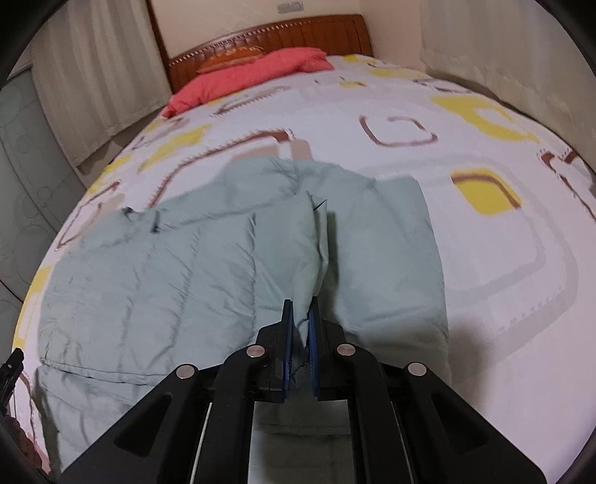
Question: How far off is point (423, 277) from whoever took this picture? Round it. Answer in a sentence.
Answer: Point (423, 277) appears at a camera distance of 12 centimeters.

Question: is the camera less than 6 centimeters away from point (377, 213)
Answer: No.

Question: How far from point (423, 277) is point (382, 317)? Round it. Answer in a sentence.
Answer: Going straight from point (382, 317) to point (423, 277) covers 3 centimeters.

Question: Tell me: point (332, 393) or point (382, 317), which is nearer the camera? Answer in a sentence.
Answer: Checking point (332, 393) against point (382, 317), the one with less depth is point (332, 393).

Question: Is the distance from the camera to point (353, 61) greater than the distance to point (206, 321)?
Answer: Yes.

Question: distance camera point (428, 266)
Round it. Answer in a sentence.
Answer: The range from the camera to point (428, 266) is 12 centimeters.

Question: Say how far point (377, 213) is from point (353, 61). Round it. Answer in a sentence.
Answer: Between point (377, 213) and point (353, 61), the distance is 133 centimeters.

